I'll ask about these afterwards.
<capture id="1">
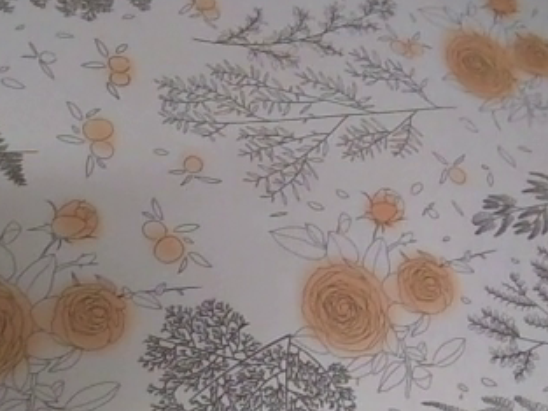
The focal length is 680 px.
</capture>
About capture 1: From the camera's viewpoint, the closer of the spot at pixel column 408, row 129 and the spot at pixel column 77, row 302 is the spot at pixel column 77, row 302.
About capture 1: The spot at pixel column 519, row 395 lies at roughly 29.6 cm from the camera.
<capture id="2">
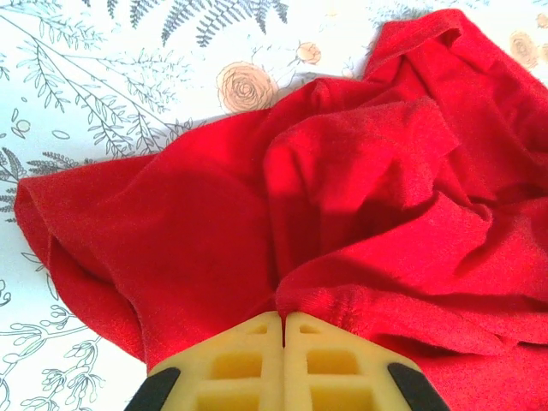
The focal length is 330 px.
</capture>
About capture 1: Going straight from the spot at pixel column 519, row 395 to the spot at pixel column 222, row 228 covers 14.5 cm.
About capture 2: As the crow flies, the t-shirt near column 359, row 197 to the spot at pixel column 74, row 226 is 12.9 cm.
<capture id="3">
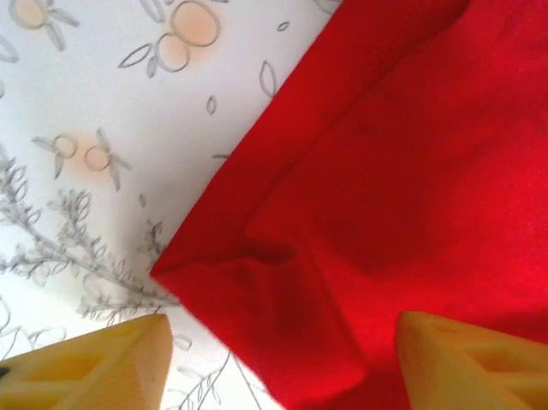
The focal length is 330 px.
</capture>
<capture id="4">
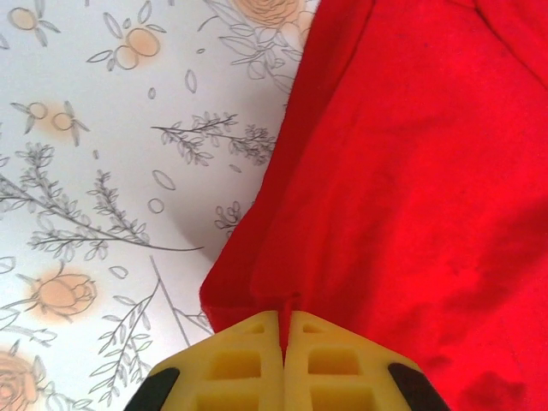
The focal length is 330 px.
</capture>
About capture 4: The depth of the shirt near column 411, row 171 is 18.1 cm.
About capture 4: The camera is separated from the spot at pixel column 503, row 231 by 20.2 cm.
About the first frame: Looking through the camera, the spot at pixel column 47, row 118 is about 28.1 cm away.
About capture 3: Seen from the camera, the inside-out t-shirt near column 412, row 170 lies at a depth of 10.3 cm.
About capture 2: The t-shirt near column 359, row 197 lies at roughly 15.7 cm from the camera.
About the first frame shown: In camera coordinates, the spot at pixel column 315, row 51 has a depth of 35.0 cm.
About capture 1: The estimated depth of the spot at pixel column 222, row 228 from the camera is 28.6 cm.
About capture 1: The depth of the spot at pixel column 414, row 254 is 31.2 cm.
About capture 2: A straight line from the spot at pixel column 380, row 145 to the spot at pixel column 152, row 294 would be 12.1 cm long.
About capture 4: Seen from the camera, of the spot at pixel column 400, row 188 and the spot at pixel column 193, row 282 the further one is the spot at pixel column 400, row 188.
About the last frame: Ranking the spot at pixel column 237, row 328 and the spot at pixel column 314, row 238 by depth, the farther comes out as the spot at pixel column 314, row 238.
